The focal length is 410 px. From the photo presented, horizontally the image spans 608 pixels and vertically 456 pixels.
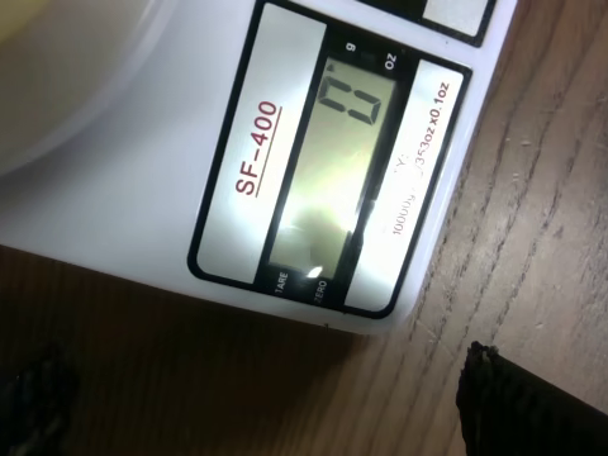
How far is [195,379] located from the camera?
12.5cm

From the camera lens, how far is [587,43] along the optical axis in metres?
0.12

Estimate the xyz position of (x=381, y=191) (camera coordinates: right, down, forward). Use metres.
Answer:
(0.020, -0.009, 0.107)

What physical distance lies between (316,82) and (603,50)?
90 millimetres

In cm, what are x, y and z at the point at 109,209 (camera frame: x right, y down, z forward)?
(-4.6, -0.4, 9.4)

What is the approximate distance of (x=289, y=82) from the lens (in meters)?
0.10

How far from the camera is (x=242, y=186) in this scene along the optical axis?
9.8cm

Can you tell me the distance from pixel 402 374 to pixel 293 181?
7.4cm

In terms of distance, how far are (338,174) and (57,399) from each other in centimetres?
8.3

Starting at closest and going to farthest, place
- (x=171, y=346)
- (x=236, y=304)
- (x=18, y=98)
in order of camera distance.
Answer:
1. (x=18, y=98)
2. (x=236, y=304)
3. (x=171, y=346)

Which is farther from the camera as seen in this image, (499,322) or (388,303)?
(499,322)

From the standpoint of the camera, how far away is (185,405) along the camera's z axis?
0.414ft

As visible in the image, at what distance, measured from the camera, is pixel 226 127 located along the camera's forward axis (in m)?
0.10

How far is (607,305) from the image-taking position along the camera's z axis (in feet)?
0.45

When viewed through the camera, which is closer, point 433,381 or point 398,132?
point 398,132

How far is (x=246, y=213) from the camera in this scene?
0.10 m

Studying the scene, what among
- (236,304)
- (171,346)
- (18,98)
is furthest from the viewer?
(171,346)

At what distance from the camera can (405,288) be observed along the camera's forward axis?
0.11 meters

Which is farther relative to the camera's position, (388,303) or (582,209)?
(582,209)

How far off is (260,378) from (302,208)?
0.06 m

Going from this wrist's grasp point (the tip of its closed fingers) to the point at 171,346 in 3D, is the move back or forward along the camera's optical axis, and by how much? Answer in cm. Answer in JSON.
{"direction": "forward", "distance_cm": 2.8}

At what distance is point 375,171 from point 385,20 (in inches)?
1.41

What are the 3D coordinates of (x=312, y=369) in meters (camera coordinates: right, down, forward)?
(0.002, 0.044, 0.129)

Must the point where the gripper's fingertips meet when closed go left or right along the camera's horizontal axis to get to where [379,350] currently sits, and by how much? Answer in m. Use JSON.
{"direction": "right", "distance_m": 0.032}

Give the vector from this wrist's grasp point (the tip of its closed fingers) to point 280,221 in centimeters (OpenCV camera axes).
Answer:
(0.2, -3.6, 0.7)

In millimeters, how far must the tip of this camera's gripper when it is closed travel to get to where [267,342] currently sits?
32

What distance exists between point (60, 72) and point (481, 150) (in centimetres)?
11.2
